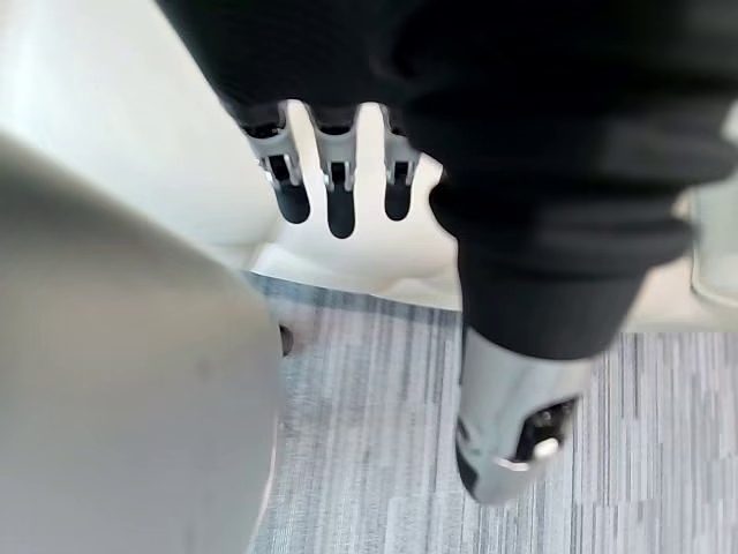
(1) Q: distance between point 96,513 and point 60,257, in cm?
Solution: Approx. 10.4cm.
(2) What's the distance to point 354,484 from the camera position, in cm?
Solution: Approx. 64.6cm.
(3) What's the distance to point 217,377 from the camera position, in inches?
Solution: Approx. 6.6in.
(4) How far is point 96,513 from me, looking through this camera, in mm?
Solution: Approx. 141mm.
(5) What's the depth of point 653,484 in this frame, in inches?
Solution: Approx. 42.9in.
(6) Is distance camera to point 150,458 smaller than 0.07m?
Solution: Nope.
